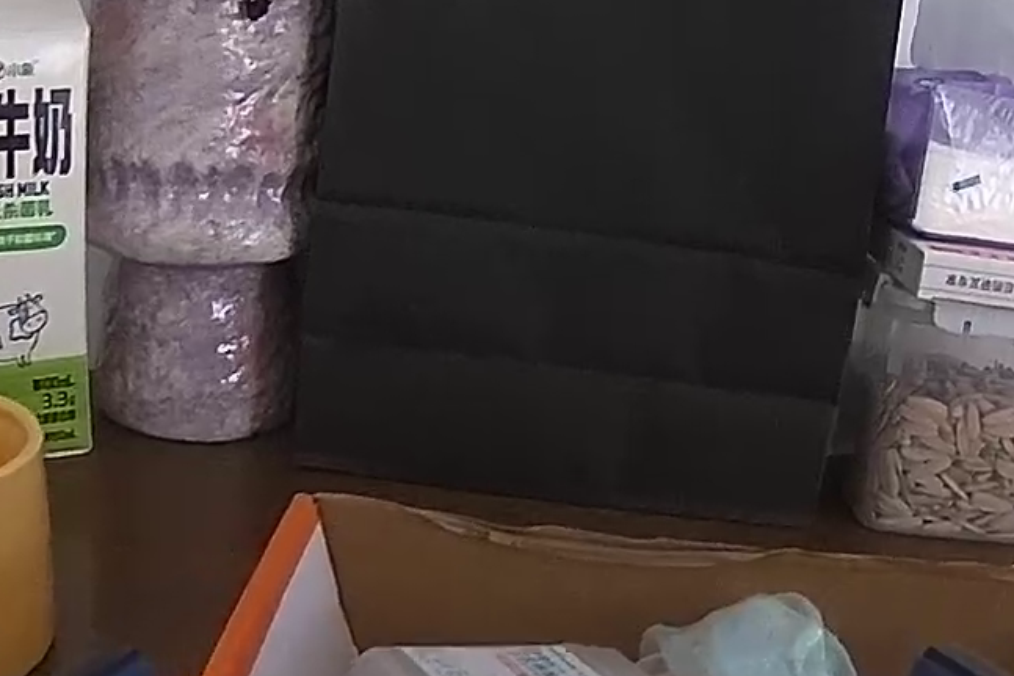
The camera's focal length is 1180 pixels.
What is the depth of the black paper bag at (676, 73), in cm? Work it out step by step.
Actual size ≈ 24.6 cm
Edges: (339, 28), (884, 102)
Apparent size = √((884 - 339)² + (102 - 28)²) = 550 px
Depth = focal length × actual size / apparent size = 1180 × 24.6 / 550 = 52.8 cm
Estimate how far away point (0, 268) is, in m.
0.48
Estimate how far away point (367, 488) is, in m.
0.55
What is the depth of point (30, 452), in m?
0.35
